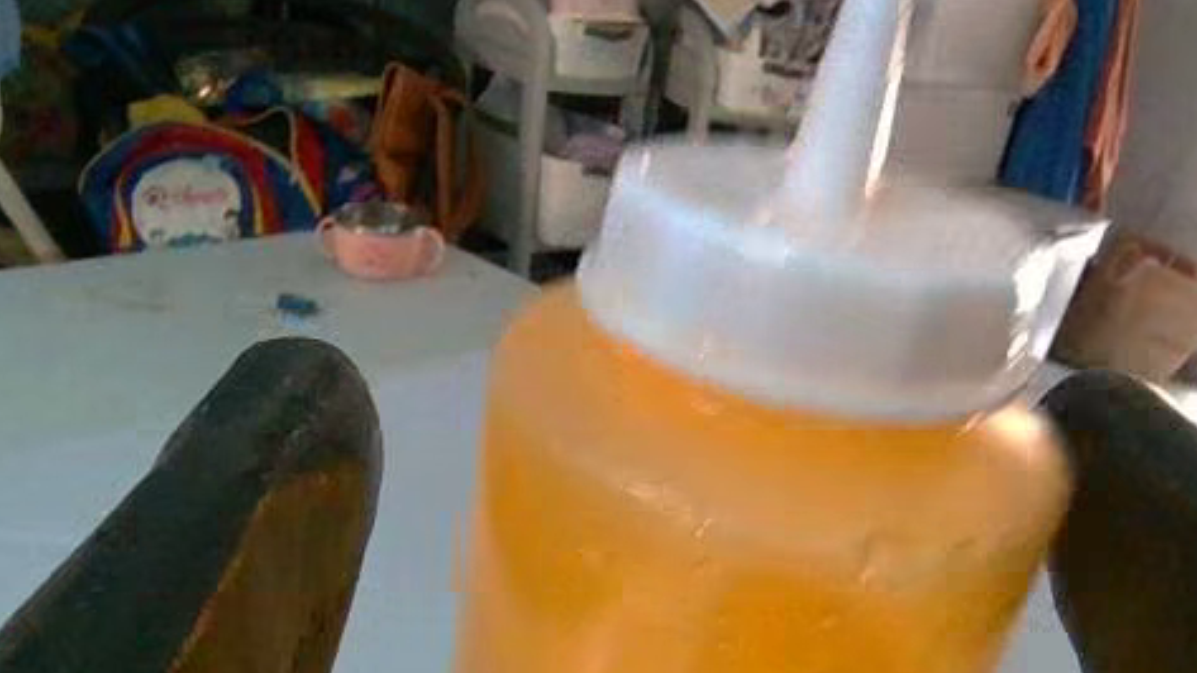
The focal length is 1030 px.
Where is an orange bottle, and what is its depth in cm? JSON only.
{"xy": [770, 509], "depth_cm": 7.7}
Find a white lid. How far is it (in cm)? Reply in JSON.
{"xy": [806, 282], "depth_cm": 7.5}
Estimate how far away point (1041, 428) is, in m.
0.089
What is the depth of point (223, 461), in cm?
7.3
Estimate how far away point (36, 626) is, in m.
0.060
